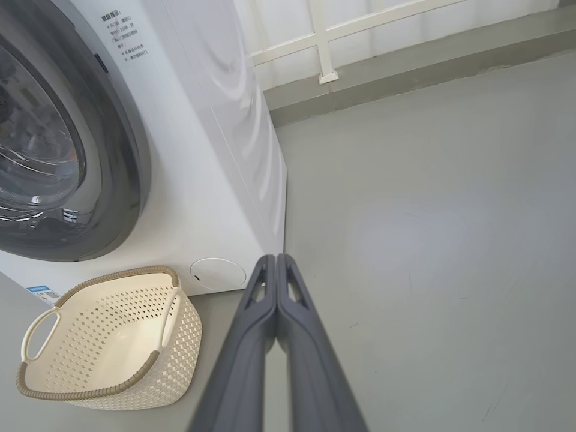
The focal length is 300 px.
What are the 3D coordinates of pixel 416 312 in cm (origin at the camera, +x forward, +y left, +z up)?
(46.9, -19.7, -15.0)

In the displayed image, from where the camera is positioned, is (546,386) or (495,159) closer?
(546,386)

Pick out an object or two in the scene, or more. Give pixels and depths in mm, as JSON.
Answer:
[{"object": "white railing", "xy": [326, 35], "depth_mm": 993}]

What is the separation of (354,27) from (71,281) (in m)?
1.107

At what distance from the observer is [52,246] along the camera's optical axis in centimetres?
44.8

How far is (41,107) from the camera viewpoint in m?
0.341

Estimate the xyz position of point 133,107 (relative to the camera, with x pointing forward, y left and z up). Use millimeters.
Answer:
(323, 179, 125)

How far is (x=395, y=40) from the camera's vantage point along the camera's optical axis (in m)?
1.095

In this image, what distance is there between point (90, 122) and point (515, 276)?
0.620 meters

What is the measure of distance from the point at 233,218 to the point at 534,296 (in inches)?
17.83

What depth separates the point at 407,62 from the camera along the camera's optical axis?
3.436ft

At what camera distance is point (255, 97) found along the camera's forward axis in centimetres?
61.8

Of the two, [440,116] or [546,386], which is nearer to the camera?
[546,386]

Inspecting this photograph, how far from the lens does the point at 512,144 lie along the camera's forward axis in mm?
690

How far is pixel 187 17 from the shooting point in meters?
0.347

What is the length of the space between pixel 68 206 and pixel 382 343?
1.696ft

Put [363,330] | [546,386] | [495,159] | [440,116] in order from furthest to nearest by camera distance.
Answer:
1. [440,116]
2. [495,159]
3. [363,330]
4. [546,386]

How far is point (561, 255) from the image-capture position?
18.50 inches
